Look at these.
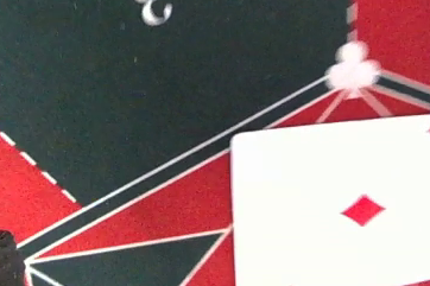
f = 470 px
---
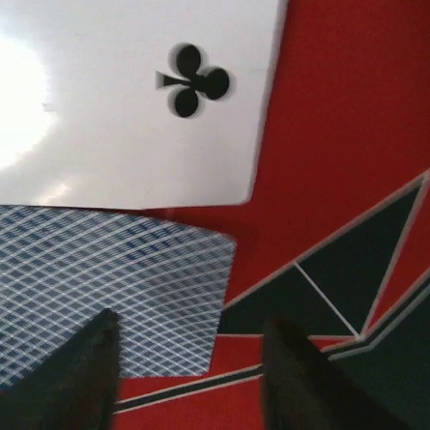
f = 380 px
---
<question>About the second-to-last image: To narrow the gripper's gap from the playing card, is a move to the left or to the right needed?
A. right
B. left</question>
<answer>A</answer>
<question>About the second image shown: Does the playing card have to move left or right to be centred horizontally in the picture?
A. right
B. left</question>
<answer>A</answer>
